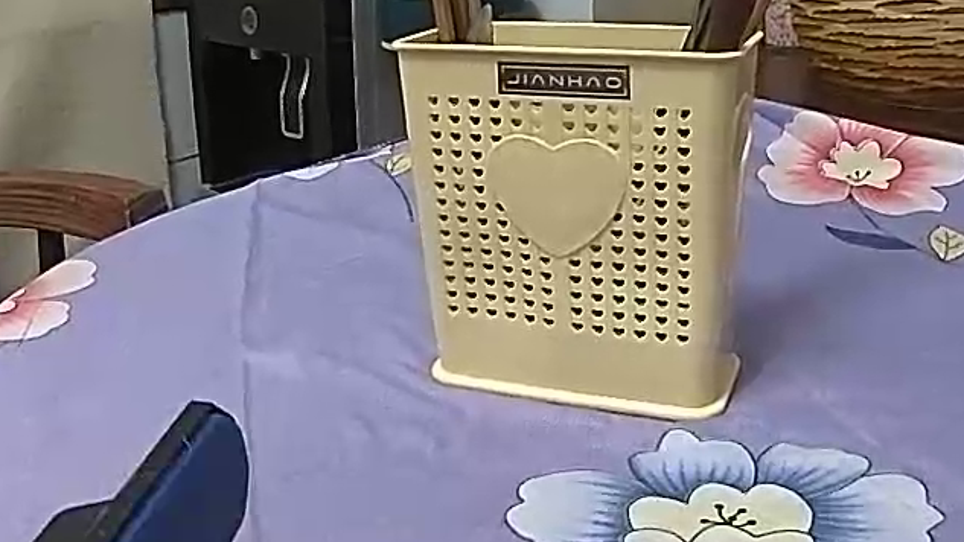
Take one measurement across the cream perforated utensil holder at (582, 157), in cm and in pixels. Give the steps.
Physical size: about 13.4 cm
Opposite edges: (418, 205), (737, 225)
Apparent size = sqrt((737 - 418)^2 + (225 - 205)^2) = 320 px
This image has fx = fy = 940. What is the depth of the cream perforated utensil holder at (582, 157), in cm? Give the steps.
Depth = focal length * physical size / apparent size = 940 * 13.4 / 320 = 39.4 cm
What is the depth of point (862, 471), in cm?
33.0
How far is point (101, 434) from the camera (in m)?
0.347
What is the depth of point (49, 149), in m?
1.044
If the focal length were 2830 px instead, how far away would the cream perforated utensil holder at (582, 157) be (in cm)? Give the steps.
Depth = focal length * physical size / apparent size = 2830 * 13.4 / 320 = 118.5 cm
